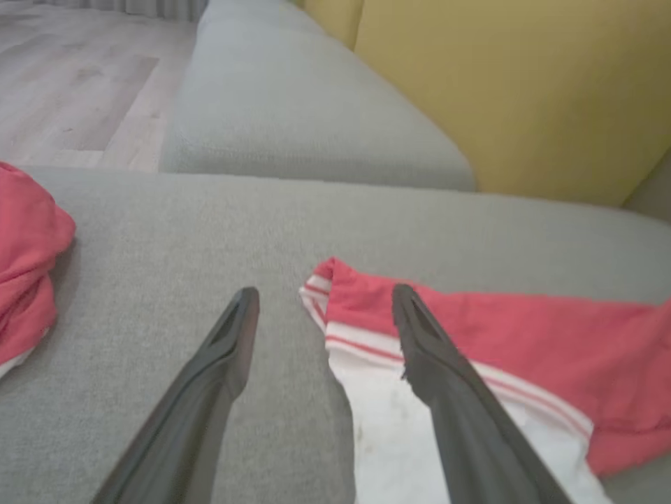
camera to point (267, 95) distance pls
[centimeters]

61.8

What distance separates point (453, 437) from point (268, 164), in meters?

0.503

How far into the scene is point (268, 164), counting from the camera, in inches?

20.6

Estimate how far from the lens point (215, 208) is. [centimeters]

31.2

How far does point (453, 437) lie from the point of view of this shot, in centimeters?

6.7

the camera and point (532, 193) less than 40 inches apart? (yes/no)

Yes.

